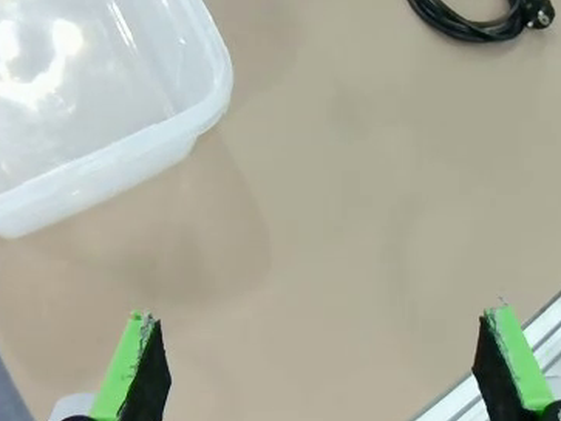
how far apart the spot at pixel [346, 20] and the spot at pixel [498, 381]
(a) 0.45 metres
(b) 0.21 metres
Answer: a
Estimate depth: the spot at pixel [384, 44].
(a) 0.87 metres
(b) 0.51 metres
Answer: b
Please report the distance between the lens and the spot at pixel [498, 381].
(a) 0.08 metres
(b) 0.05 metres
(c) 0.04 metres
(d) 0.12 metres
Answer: d
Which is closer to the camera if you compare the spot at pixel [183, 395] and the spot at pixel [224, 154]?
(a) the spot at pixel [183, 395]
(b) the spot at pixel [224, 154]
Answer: a
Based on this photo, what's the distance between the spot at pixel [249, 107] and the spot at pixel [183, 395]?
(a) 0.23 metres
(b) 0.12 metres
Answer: a
